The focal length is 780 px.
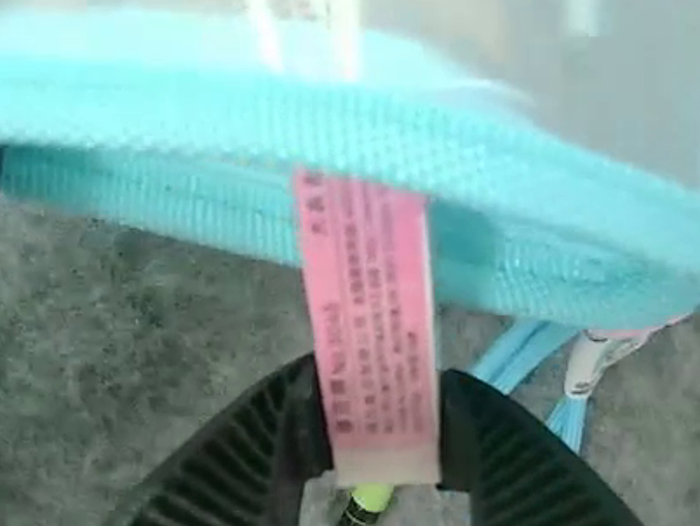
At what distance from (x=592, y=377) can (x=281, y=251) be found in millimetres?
111

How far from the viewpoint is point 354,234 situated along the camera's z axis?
0.106 m

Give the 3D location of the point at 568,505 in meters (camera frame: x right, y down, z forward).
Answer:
(0.027, 0.030, 0.094)

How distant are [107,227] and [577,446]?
0.145 m

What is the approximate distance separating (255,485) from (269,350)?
125 mm

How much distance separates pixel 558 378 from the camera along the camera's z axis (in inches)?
8.67

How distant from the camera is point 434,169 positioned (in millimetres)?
94

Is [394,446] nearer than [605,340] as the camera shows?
Yes

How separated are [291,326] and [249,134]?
13.1 centimetres

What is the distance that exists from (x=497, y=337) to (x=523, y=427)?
0.110 metres

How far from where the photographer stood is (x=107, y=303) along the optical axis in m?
0.226

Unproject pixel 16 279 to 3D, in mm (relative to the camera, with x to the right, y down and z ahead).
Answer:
(-90, 5, 227)

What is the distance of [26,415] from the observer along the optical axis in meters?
0.235

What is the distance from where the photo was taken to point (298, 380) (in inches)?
4.73

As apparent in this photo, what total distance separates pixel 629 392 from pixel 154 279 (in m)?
0.138

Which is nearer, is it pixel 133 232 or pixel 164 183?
pixel 164 183

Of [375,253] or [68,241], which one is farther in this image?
[68,241]

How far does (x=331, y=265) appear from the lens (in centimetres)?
10.8

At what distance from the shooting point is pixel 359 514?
0.232 m

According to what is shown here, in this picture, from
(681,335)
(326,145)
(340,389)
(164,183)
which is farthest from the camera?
(681,335)

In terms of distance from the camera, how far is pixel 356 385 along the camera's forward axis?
11.7cm

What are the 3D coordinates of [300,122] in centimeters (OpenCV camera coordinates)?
(-0.6, -1.7, 9.5)

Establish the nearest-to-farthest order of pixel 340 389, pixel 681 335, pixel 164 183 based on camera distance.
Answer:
pixel 340 389, pixel 164 183, pixel 681 335
